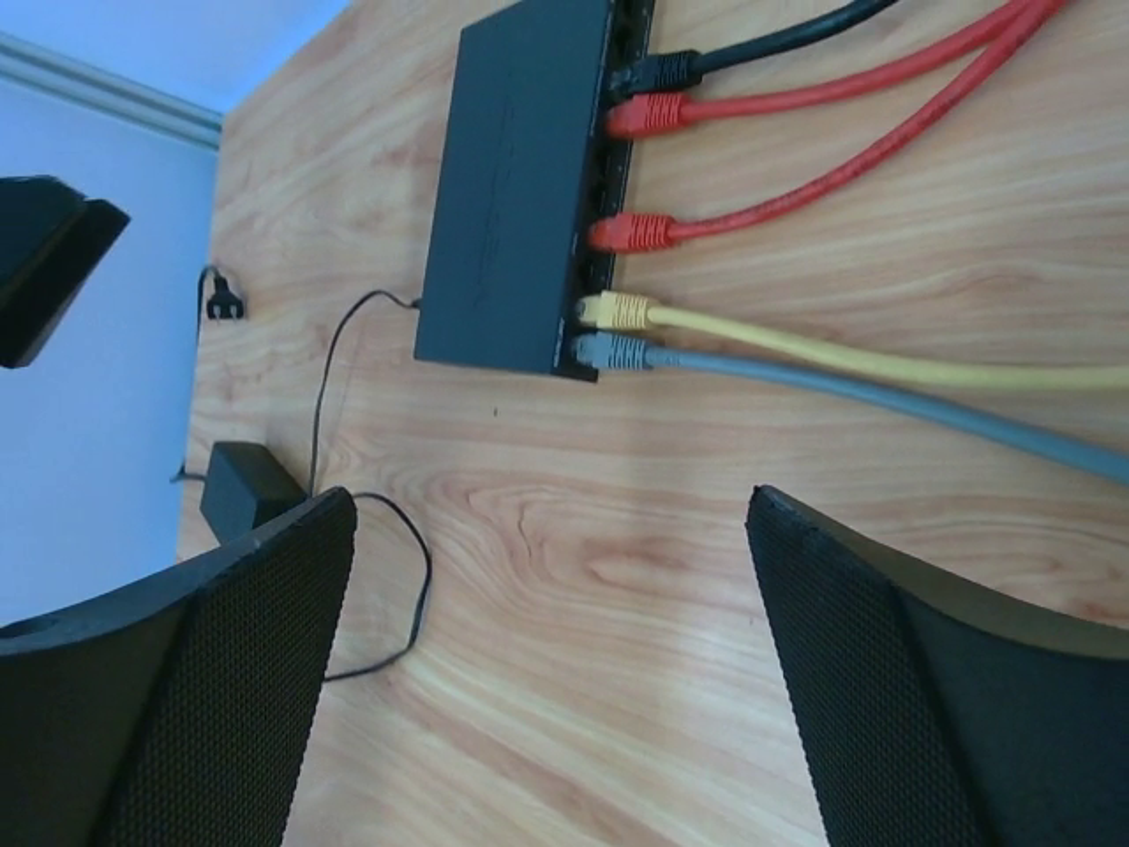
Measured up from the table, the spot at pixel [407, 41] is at 0.0 cm.
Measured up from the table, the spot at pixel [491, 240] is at 2.4 cm.
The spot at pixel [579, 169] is 2.5 cm above the table.
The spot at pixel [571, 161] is 2.5 cm above the table.
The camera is 19.6 cm above the table.
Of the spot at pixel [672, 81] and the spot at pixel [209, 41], the spot at pixel [209, 41] is higher.
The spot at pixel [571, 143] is 2.5 cm above the table.
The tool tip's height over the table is 9.3 cm.
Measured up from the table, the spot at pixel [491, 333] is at 2.4 cm.
